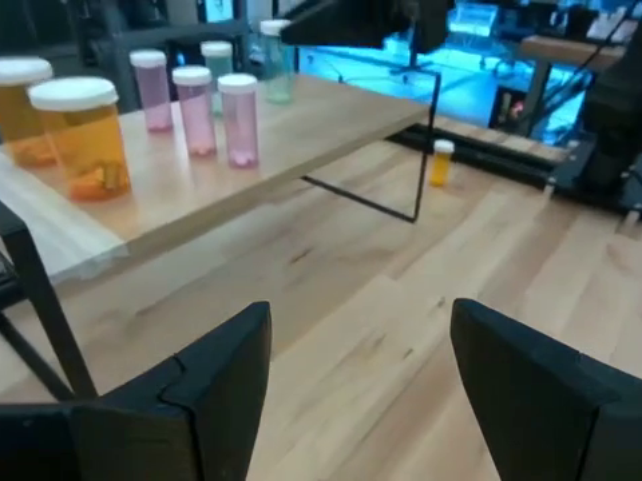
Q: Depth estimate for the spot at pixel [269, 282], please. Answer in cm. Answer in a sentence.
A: The spot at pixel [269, 282] is at a depth of 44 cm.
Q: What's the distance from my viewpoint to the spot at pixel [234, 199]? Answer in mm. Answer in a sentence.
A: The spot at pixel [234, 199] has a depth from the camera of 293 mm.
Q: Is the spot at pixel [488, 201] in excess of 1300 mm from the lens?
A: no
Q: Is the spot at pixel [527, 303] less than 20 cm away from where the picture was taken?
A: no
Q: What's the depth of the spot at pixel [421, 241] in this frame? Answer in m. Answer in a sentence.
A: The spot at pixel [421, 241] lies at roughly 0.51 m from the camera.
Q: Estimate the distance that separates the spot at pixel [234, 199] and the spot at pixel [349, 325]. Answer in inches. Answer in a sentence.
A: The spot at pixel [234, 199] and the spot at pixel [349, 325] are 7 in apart.
